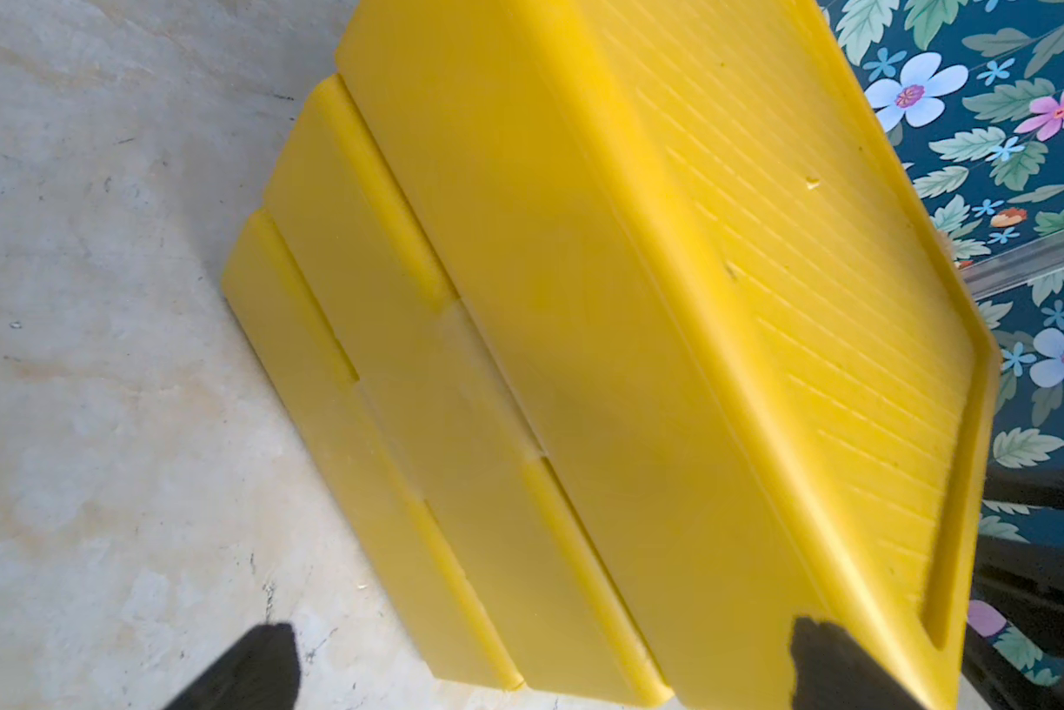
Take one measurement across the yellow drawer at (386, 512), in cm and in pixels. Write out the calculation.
Actual span ≈ 19.7 cm
Opposite edges: (238, 240), (480, 685)
Span in the image = √((480 − 238)² + (685 − 240)²) = 507 px
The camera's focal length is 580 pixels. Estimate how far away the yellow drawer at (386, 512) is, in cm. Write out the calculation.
Distance from the camera = focal length × actual span / span in the image = 580 × 19.7 / 507 = 22.5 cm
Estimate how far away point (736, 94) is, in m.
0.176
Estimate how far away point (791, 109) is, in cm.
20.2
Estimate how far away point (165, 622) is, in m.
0.224
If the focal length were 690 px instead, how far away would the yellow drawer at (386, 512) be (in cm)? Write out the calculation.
Distance from the camera = focal length × actual span / span in the image = 690 × 19.7 / 507 = 26.8 cm
